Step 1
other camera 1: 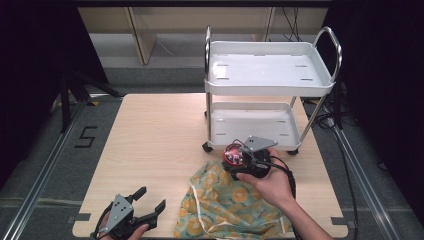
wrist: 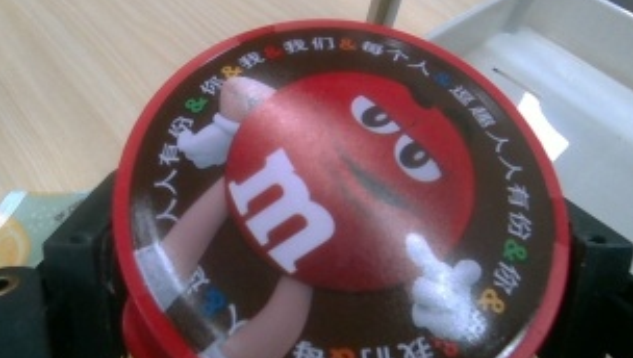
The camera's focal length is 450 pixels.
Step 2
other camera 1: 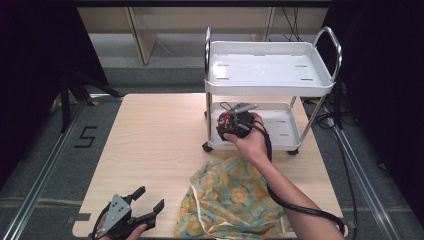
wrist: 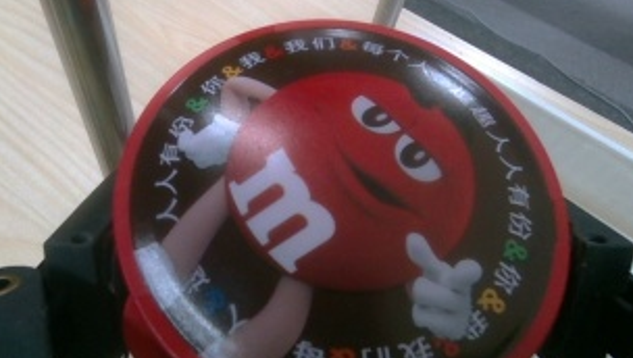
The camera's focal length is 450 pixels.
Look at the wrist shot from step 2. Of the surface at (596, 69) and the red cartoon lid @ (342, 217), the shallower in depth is the red cartoon lid @ (342, 217).
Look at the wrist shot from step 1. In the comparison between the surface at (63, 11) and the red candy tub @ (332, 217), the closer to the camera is the red candy tub @ (332, 217).
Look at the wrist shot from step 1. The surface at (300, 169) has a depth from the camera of 2.8in.
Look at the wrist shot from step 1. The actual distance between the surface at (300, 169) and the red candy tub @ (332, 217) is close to 0.4in.
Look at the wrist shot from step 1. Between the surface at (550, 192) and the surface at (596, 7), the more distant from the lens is the surface at (596, 7).
